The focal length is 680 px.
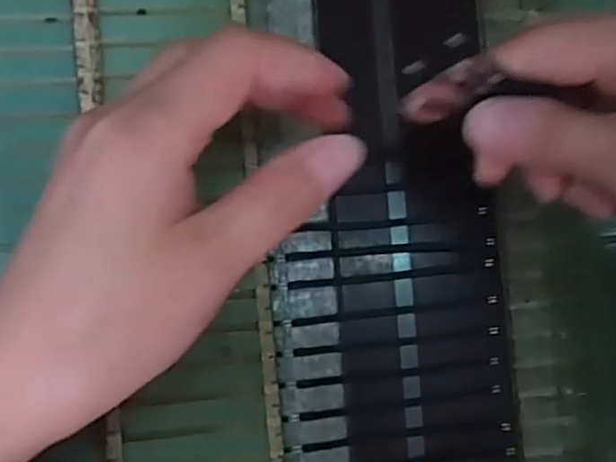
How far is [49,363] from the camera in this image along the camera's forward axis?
0.167 metres

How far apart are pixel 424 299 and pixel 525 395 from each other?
5.7cm

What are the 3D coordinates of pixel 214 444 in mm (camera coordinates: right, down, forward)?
(-34, 80, 244)

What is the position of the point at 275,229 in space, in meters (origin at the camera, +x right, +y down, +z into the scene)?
(-0.009, 0.000, 0.190)

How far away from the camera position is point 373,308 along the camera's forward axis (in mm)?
264

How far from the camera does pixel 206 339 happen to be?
248 millimetres

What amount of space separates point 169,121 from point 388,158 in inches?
4.71

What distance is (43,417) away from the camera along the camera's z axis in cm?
17.0

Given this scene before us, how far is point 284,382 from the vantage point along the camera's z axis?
25.3 cm

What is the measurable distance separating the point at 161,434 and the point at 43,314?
91 mm

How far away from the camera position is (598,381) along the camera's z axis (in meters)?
0.272

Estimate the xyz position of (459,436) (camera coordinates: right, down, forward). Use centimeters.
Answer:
(6.0, 8.1, 25.8)

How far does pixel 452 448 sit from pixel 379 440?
29 mm

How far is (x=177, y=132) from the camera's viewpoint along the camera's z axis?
17.5 centimetres

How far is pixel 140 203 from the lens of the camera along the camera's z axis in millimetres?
169

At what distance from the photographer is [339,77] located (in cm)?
21.7
